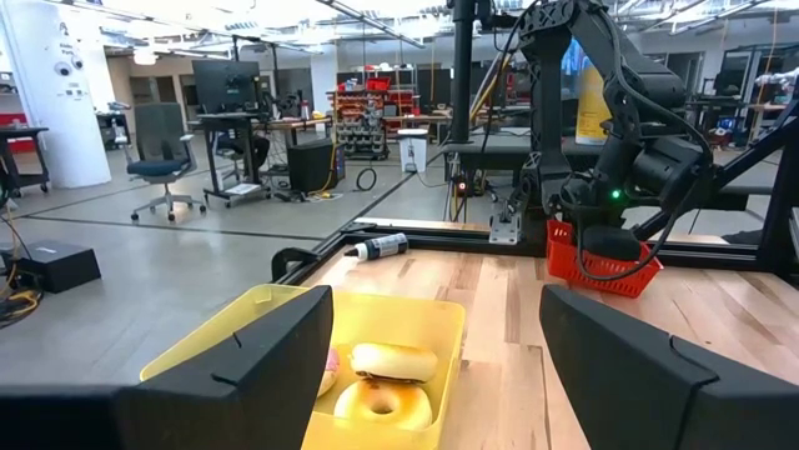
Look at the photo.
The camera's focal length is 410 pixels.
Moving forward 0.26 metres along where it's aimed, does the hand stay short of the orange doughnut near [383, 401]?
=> No.
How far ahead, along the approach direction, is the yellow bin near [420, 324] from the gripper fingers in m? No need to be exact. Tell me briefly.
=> About 0.29 metres along the axis.
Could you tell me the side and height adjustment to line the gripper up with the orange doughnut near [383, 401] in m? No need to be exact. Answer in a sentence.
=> Move 0.03 metres left and 0.20 metres down.
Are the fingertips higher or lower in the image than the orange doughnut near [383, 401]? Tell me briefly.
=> In the image, the fingertips appear higher than the orange doughnut near [383, 401].
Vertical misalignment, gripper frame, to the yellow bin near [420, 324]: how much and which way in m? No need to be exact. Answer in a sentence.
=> It's 0.20 metres down.
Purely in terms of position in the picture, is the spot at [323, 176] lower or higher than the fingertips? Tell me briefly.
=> In the picture, the spot at [323, 176] appears higher than the fingertips.
